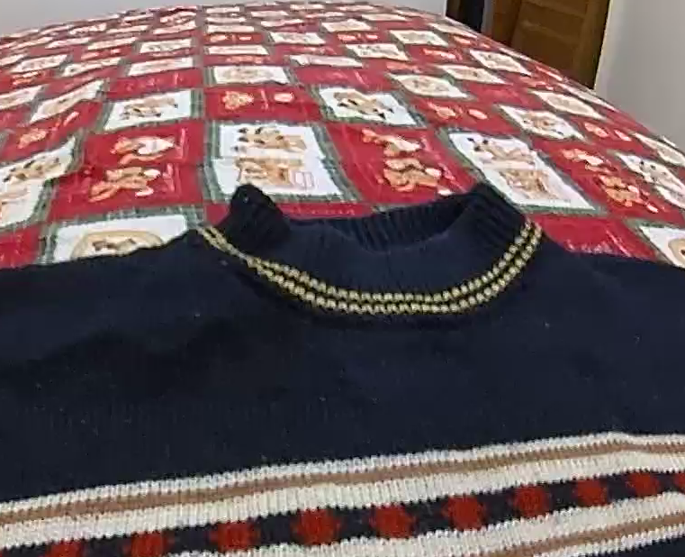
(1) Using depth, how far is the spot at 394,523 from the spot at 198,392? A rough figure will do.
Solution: around 8 cm
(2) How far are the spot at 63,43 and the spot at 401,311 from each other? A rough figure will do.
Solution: around 93 cm
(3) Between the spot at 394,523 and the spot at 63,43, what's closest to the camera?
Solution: the spot at 394,523
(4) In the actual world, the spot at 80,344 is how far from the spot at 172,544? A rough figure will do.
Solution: around 9 cm
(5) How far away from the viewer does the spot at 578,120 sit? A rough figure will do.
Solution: around 58 cm
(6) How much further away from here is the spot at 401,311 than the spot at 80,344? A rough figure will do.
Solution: around 4 cm
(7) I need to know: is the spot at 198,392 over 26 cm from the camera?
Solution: no
